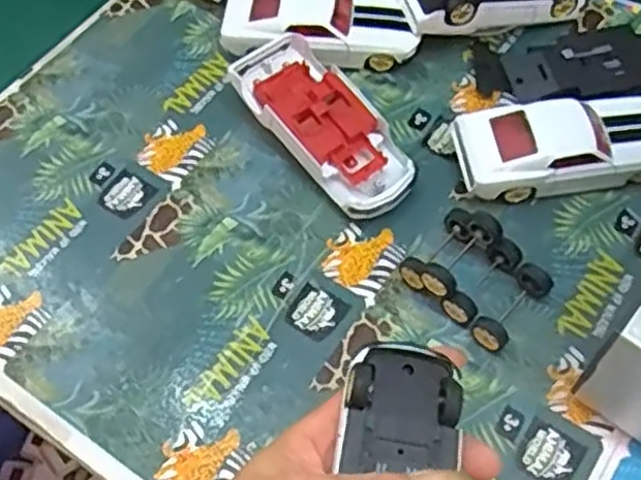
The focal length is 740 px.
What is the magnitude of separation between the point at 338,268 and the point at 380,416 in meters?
0.122

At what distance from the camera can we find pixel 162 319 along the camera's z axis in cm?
41.0

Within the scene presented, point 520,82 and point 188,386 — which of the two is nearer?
point 188,386

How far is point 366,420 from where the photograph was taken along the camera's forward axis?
1.041ft

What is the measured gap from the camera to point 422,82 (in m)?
0.496

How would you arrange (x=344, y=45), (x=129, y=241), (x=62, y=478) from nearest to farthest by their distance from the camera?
(x=129, y=241) < (x=344, y=45) < (x=62, y=478)

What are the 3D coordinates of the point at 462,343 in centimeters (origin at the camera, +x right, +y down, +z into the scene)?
(7.6, 5.6, 39.7)

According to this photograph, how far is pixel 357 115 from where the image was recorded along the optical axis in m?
0.447

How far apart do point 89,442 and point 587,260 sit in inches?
11.45

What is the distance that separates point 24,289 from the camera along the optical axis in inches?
16.69

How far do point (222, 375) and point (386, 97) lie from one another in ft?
0.705

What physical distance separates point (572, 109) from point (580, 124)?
0.011 meters

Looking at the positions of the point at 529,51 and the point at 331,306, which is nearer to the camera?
the point at 331,306

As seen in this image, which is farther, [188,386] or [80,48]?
[80,48]

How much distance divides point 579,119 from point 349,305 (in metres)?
0.172

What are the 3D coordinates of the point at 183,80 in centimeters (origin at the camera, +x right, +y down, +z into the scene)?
(-9.2, -10.8, 50.4)

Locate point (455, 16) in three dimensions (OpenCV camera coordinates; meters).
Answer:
(0.086, -0.142, 0.476)

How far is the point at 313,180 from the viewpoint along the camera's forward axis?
0.441 m

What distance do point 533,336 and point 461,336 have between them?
0.039 meters

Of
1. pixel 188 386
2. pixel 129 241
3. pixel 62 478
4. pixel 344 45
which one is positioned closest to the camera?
pixel 188 386

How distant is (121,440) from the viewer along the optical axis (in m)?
0.376

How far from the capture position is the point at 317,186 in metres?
0.448

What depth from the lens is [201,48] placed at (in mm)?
517
